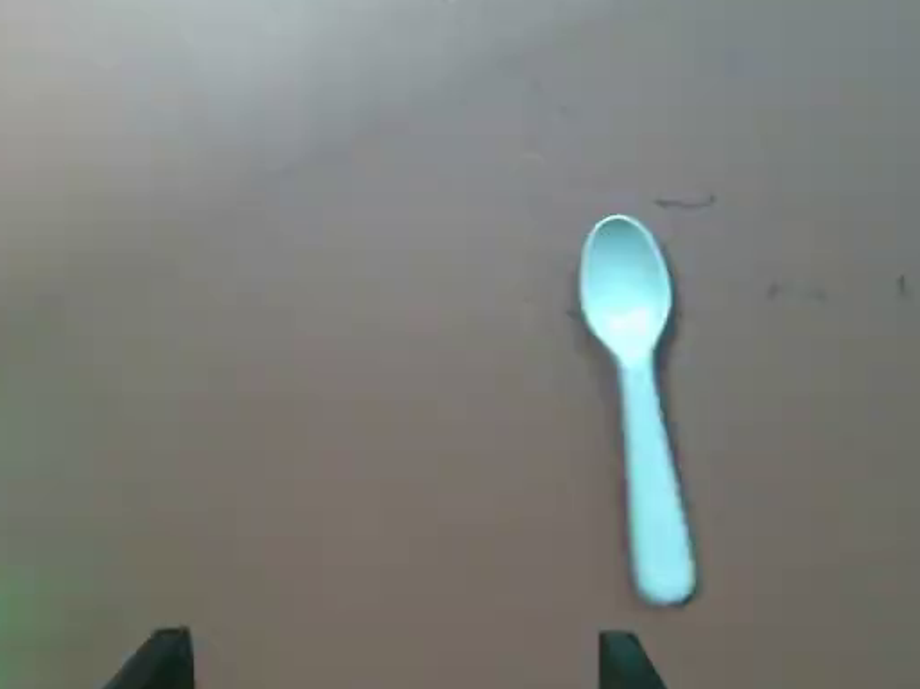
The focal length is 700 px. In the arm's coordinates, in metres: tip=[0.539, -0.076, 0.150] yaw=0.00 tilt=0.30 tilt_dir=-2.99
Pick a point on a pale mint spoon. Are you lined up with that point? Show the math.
Pale mint spoon: pixel (626, 286)
Where the gripper would land: (521, 472)
Error right in the picture ≈ 0.041 m
Error up in the picture ≈ 0.077 m
Picture right, in the arm's axes = (cos(yaw), sin(yaw)) = (cos(0.00), sin(0.00)) = (1.000, 0.000)
Picture up, in the arm's axes = (-sin(yaw), cos(yaw)) = (0.000, 1.000)
Move = error right × picture right + error up × picture up = 0.041 × (1.000, 0.000) + 0.077 × (0.000, 1.000) = (0.041, 0.077) m
Goal = tip + move = (0.539, -0.076) + (0.041, 0.077) = (0.580, 0.001) m
Distance to move = √(0.041² + 0.077²) = 0.087 m
Lined up (within 0.02 m)? 0.087 ≥ 0.02, so no
